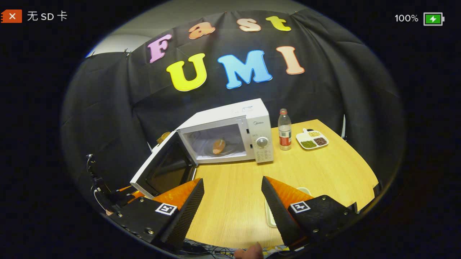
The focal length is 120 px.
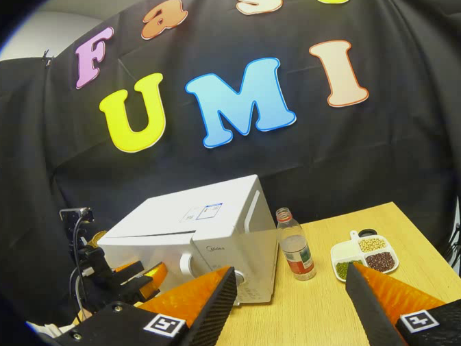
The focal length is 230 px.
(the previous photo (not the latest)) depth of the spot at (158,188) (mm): 263
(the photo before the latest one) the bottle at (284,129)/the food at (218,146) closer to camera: bottle
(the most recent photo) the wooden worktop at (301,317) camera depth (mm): 341
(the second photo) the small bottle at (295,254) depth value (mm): 412
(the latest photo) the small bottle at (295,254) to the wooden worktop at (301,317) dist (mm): 162
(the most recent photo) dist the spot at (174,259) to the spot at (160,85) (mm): 626
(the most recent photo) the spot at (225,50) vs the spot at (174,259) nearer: spot at (174,259)
